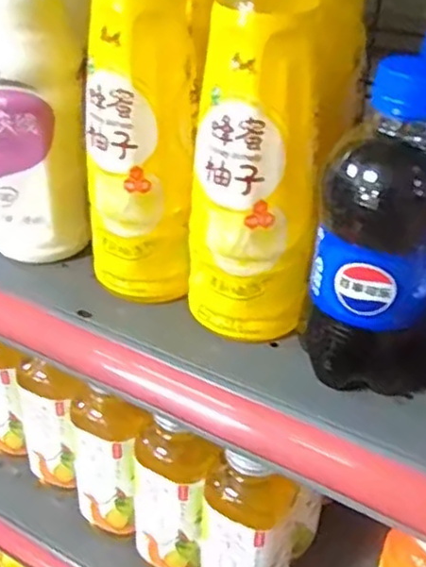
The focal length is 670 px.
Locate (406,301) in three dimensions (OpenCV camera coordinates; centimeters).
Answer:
(8.6, 0.8, 30.2)

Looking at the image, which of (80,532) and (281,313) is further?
(80,532)

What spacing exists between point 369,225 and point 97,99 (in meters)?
0.15

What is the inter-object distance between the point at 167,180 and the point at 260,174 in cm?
6.2

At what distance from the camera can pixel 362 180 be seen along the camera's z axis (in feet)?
0.94

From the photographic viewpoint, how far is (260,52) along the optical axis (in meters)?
0.29

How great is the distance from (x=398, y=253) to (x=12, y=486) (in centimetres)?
48.9

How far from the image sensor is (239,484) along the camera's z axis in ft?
1.51

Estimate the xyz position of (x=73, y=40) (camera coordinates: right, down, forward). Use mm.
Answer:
(-79, -137, 371)

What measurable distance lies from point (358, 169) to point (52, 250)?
0.716 feet

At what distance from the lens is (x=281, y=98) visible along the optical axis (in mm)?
299

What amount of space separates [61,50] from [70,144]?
2.09 inches

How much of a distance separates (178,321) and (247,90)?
18.0 centimetres

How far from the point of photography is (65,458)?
58.6cm

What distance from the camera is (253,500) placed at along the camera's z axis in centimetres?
45.9

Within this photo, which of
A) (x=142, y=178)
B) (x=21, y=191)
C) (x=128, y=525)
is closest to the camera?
(x=142, y=178)

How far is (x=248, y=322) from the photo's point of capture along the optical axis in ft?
1.19

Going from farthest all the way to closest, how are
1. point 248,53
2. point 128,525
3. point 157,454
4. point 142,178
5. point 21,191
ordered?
point 128,525 → point 157,454 → point 21,191 → point 142,178 → point 248,53

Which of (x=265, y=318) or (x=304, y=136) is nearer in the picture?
(x=304, y=136)

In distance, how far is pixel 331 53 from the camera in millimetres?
339

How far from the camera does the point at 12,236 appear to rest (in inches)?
16.49

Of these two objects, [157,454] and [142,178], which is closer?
[142,178]

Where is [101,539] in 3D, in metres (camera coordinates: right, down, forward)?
(-0.101, 0.231, 0.605)
